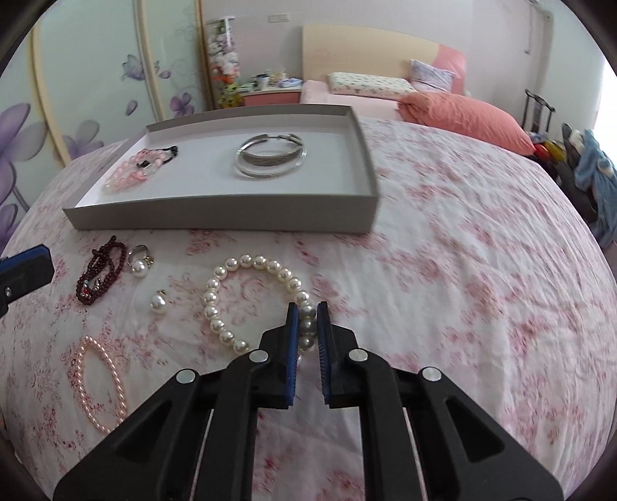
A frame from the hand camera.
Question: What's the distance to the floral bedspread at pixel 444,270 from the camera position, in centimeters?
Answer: 14.5 cm.

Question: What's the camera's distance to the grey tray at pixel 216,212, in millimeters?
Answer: 154 mm.

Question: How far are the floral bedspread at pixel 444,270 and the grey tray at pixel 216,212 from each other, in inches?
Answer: 6.4 in.

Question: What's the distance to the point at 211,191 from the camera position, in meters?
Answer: 0.202 m.

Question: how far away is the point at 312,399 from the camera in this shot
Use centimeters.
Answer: 10.0 cm.

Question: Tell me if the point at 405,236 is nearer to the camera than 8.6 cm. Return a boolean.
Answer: False

